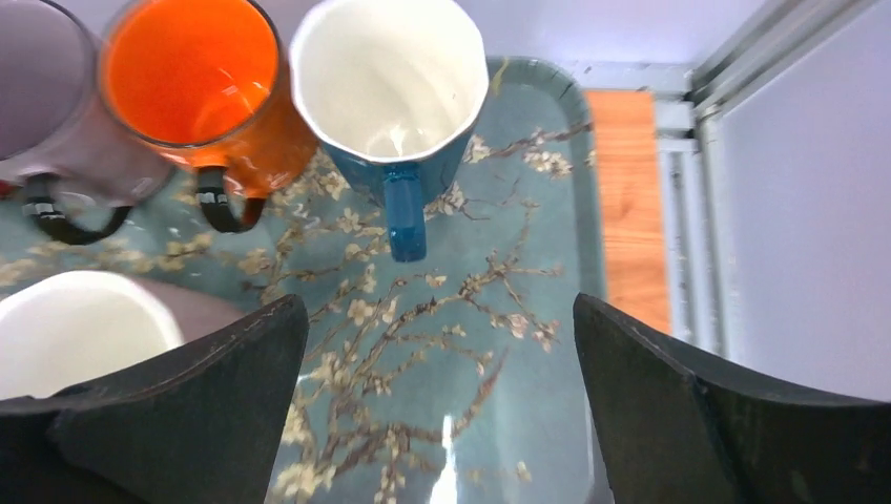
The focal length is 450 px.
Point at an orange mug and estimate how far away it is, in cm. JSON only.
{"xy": [193, 62], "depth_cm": 25.3}
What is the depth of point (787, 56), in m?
0.282
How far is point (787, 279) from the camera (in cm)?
28.6
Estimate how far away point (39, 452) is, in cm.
4.9
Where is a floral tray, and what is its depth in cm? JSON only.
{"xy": [440, 417], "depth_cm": 27.0}
